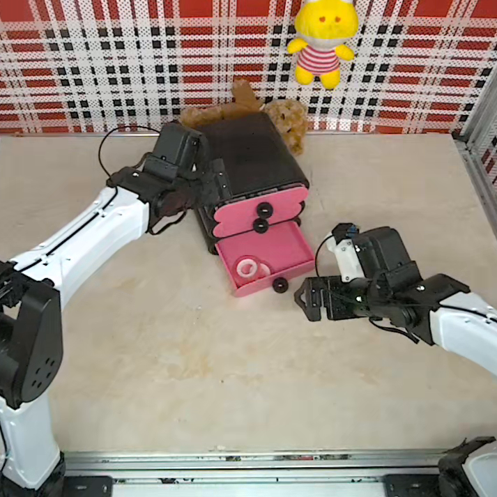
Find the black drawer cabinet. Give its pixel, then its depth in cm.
(256, 160), 97.1 cm
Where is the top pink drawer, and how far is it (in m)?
(290, 196), 0.906 m
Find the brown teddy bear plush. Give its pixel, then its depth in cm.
(293, 120), 115.8 cm
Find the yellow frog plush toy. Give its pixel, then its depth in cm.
(326, 19), 93.5 cm
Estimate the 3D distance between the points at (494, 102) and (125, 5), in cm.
84.5
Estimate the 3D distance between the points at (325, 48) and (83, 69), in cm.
53.4
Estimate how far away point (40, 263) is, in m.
0.519
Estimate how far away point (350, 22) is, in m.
0.955
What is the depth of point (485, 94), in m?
1.176
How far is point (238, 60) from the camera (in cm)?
113.9
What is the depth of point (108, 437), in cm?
81.7
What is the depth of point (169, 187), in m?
0.669
